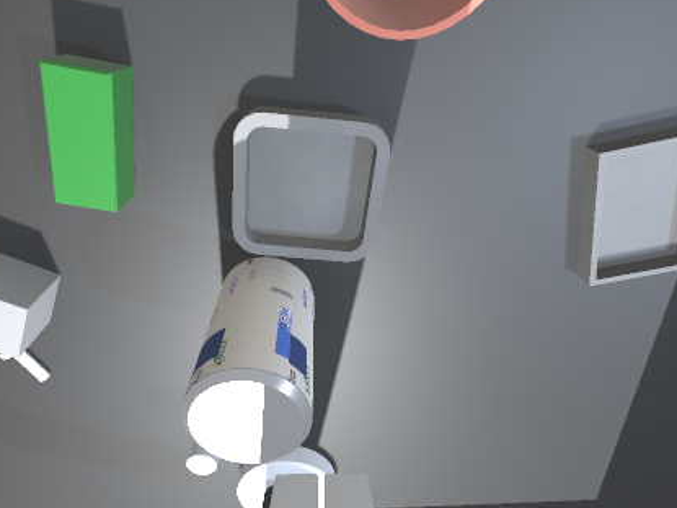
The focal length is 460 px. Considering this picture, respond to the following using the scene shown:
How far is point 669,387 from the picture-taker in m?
1.258

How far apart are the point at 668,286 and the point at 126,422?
44.0 centimetres

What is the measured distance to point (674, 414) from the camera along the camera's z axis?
1304 mm

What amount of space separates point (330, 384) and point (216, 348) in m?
0.164

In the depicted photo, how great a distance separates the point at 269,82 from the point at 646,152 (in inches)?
9.12

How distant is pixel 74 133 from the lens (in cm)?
24.6

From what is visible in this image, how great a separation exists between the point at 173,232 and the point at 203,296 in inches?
2.07

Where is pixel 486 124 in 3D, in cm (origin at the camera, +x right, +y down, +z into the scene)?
(8.8, -7.7, 28.7)

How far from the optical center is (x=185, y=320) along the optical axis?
1.124 feet

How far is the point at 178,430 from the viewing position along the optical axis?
0.395 meters

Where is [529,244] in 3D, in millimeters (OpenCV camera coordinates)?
(130, -6, 325)

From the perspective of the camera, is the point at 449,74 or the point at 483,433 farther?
the point at 483,433

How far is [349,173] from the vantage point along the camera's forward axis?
0.293 metres

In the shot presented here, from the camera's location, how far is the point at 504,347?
0.366 meters

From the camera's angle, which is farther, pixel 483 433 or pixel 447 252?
pixel 483 433

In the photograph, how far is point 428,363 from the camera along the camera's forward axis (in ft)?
1.215

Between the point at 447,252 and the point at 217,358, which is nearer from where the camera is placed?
the point at 217,358

